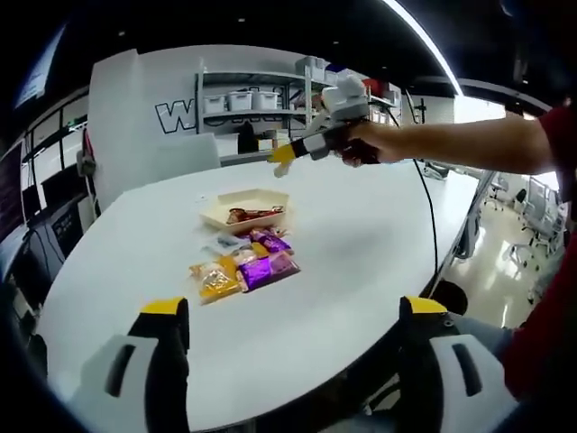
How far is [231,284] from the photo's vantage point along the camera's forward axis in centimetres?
22.8

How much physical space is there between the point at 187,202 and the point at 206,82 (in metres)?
2.349

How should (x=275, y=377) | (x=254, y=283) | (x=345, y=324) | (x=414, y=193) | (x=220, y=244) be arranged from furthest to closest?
(x=414, y=193) > (x=220, y=244) > (x=254, y=283) > (x=345, y=324) > (x=275, y=377)

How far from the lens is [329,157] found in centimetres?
140.4

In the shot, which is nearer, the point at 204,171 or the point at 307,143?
the point at 307,143

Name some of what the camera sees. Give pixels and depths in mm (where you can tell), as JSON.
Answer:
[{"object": "white table", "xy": [361, 244], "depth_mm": 323}, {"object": "shallow cream container", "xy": [245, 208]}]

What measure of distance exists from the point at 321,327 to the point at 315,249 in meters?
0.151

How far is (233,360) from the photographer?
0.139 m

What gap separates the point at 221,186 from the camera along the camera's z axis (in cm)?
70.6

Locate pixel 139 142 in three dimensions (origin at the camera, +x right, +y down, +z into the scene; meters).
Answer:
(-2.048, -0.987, 1.790)

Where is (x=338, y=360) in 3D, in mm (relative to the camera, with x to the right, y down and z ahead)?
(44, 136, 139)

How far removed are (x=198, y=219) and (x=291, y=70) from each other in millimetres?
3391

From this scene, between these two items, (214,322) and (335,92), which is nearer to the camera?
(214,322)

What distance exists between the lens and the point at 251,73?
6.213ft

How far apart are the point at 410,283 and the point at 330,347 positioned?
0.495 feet

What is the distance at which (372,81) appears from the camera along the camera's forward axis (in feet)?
11.157

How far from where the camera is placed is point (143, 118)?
1.713m

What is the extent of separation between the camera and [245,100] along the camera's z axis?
1.951m
